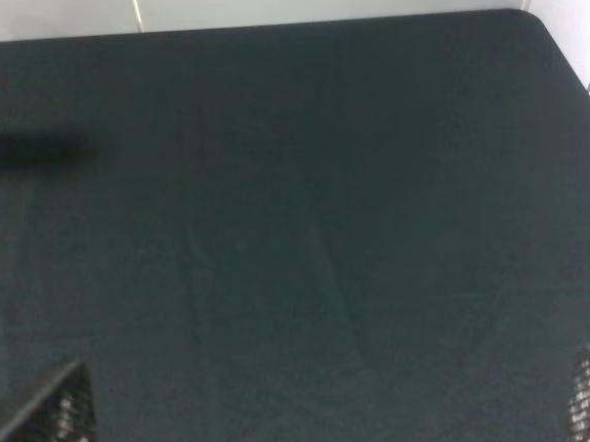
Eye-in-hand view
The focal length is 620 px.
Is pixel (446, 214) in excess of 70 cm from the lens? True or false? false
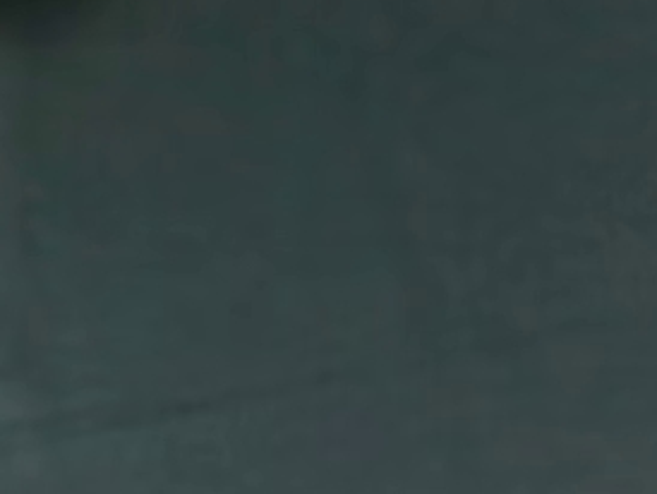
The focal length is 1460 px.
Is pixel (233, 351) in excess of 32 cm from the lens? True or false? true
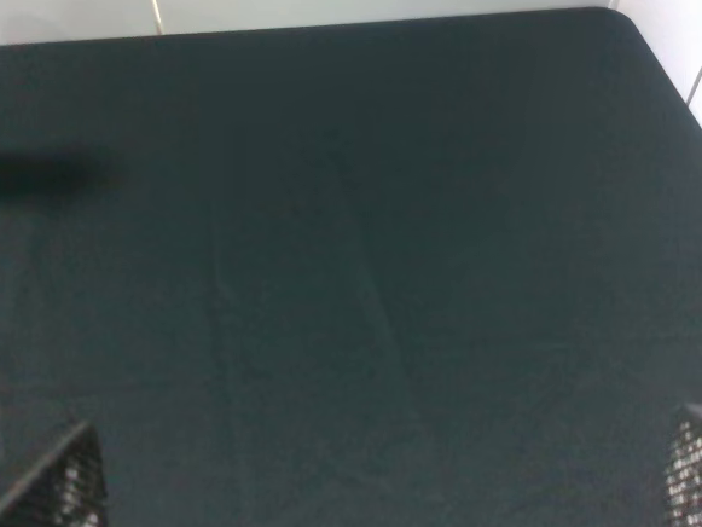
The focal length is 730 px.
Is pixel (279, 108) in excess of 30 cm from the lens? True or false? true
